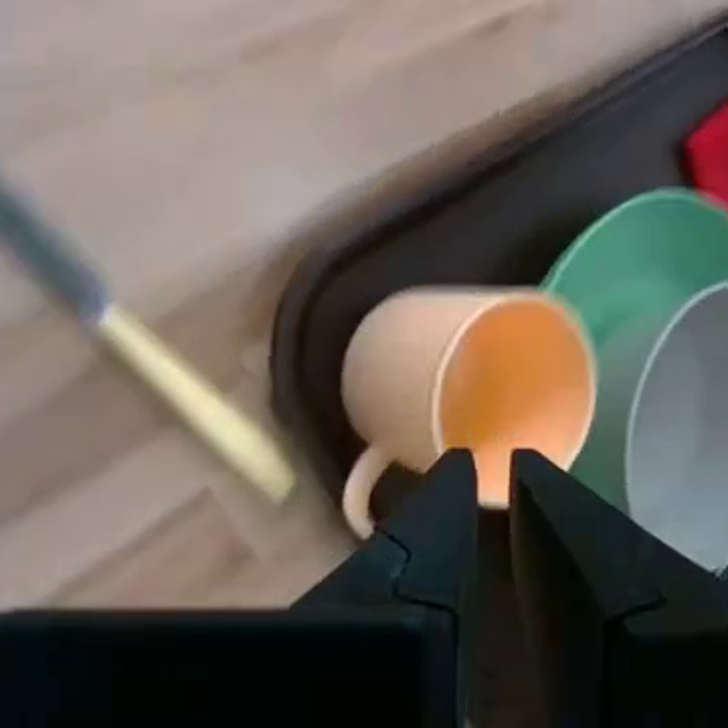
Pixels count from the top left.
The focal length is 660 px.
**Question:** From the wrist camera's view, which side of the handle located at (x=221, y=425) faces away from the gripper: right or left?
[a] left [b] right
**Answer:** a

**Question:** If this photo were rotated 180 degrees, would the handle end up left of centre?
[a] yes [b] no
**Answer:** b

